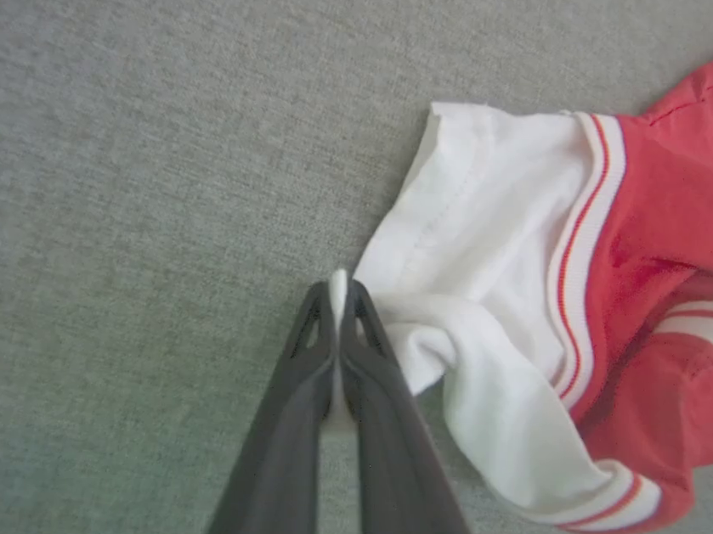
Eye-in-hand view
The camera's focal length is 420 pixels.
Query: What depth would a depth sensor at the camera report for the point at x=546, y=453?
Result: 105 millimeters
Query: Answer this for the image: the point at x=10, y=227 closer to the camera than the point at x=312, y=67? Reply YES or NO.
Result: YES
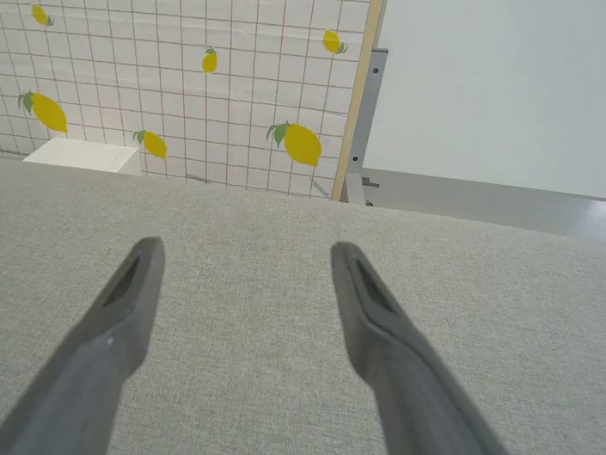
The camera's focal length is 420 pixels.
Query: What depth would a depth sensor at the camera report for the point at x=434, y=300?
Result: 333 millimeters
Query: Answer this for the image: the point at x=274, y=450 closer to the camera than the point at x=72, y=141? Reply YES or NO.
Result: YES
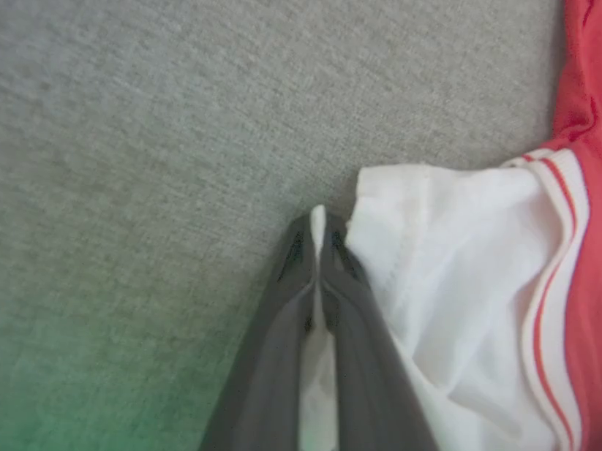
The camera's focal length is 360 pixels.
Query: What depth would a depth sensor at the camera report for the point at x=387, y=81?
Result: 95 millimeters
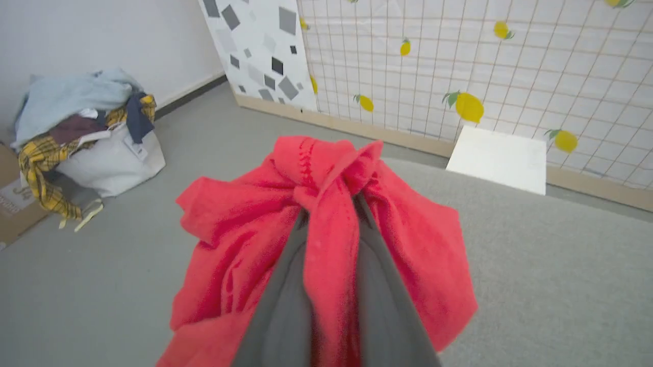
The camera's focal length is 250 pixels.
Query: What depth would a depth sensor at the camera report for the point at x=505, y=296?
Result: 219 millimeters
